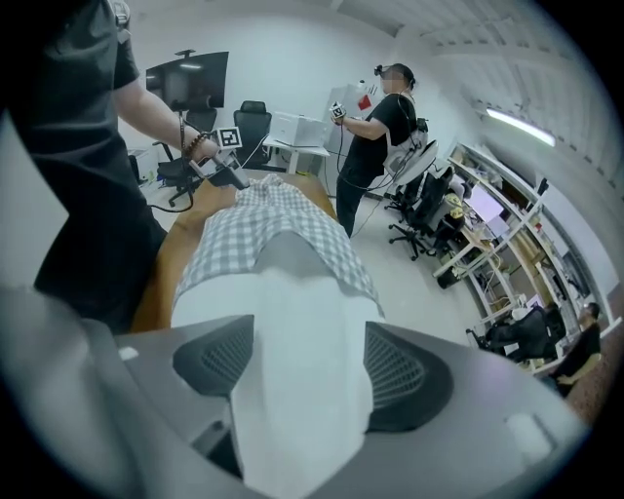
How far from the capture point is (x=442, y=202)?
147.0 centimetres

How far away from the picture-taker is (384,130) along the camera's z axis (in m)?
0.763

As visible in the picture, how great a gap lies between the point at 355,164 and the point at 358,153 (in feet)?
0.278

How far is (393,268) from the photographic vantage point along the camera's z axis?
172.1 centimetres

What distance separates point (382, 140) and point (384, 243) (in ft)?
4.852

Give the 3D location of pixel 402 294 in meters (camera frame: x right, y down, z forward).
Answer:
(1.031, 0.541, 1.473)

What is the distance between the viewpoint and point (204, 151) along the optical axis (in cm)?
37.0

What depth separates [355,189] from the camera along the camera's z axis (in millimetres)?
1138

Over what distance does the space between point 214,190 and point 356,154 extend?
3.341ft

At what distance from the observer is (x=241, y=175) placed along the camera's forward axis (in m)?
0.486

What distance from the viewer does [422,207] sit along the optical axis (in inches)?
65.54

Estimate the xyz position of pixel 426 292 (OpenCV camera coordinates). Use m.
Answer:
(1.465, 0.582, 1.547)

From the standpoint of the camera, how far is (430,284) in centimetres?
166.0

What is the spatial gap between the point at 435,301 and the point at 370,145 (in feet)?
6.268

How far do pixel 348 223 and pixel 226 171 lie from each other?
1091 mm

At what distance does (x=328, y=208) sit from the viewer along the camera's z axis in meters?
0.828

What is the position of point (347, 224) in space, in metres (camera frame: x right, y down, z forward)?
(0.335, -0.208, 1.328)

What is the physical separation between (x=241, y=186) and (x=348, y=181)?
2.942 feet
